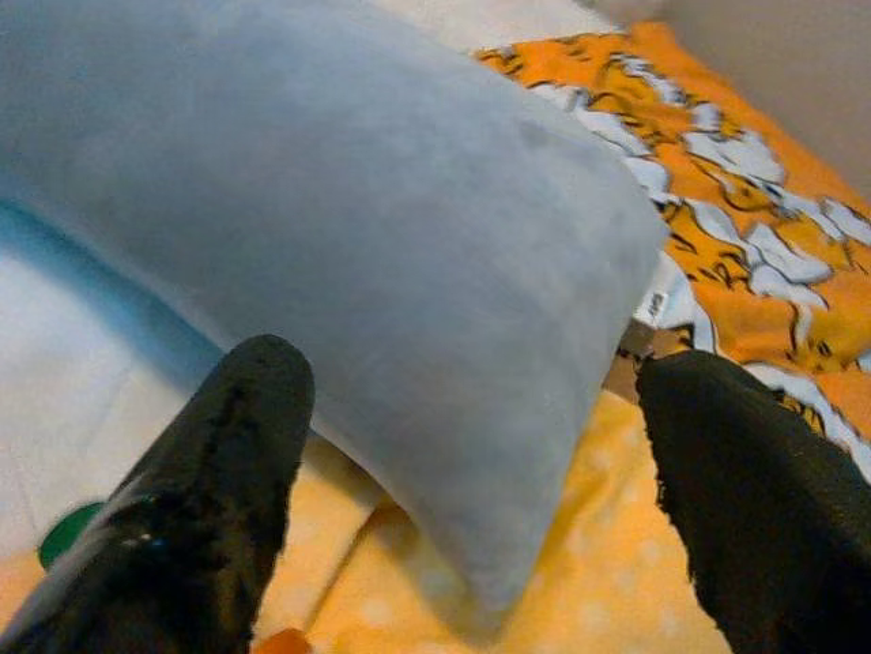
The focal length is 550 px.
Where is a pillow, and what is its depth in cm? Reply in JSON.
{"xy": [306, 173], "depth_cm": 20.3}
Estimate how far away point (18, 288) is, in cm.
28.7
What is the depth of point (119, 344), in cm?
28.6
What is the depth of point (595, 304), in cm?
23.2
